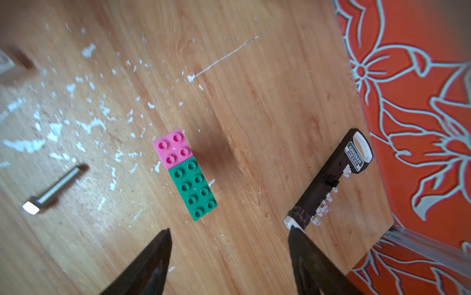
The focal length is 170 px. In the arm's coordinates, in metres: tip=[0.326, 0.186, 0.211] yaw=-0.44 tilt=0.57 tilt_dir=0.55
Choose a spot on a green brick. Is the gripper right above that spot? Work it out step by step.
Green brick: pixel (187, 175)
Spot straight below the gripper: (203, 191)
Gap right in the image: about -0.017 m
Gap up in the image: about 0.018 m
Image right, in the arm's axes = (cos(yaw), sin(yaw)) = (cos(-0.44), sin(-0.44)) = (0.905, -0.426)
Image up, in the arm's axes = (-sin(yaw), cos(yaw)) = (0.426, 0.905)
Move = gap right * image right + gap up * image up = -0.017 * (0.905, -0.426) + 0.018 * (0.426, 0.905) = (-0.008, 0.024) m
Target = tip + move = (0.326, 0.186) + (-0.008, 0.024) = (0.318, 0.210) m
Length of the move = sqrt((-0.008)^2 + 0.024^2) = 0.025 m
Lined up (within 0.02 m)? 0.025 >= 0.02, so no
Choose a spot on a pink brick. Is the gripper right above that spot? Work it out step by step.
Pink brick: pixel (172, 146)
Spot straight below the gripper: (203, 191)
Gap right in the image: about -0.032 m
Gap up in the image: about 0.048 m
Image right, in the arm's axes = (cos(yaw), sin(yaw)) = (cos(-0.44), sin(-0.44)) = (0.905, -0.426)
Image up, in the arm's axes = (-sin(yaw), cos(yaw)) = (0.426, 0.905)
Move = gap right * image right + gap up * image up = -0.032 * (0.905, -0.426) + 0.048 * (0.426, 0.905) = (-0.009, 0.057) m
Target = tip + move = (0.326, 0.186) + (-0.009, 0.057) = (0.317, 0.243) m
Length of the move = sqrt((-0.009)^2 + 0.057^2) = 0.058 m
Lined up (within 0.02 m)? 0.058 >= 0.02, so no
